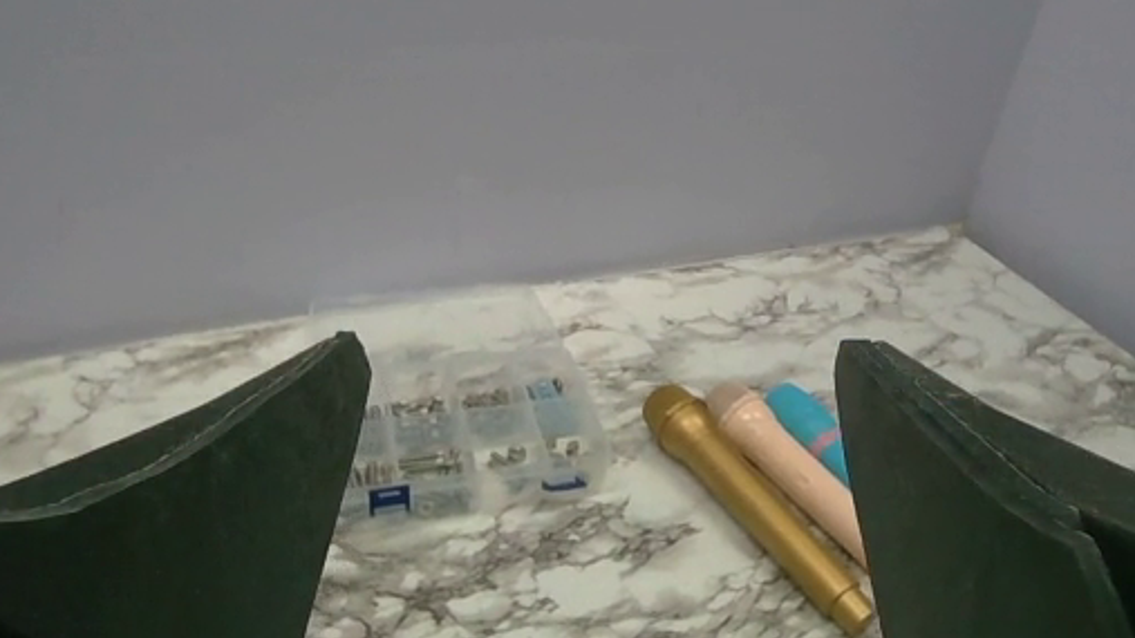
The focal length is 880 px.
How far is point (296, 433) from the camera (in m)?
0.120
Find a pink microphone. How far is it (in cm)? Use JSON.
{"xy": [739, 410], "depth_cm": 68.5}
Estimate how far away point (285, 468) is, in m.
0.115
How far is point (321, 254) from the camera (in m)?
0.769
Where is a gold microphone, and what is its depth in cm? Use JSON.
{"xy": [679, 421], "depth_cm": 67.3}
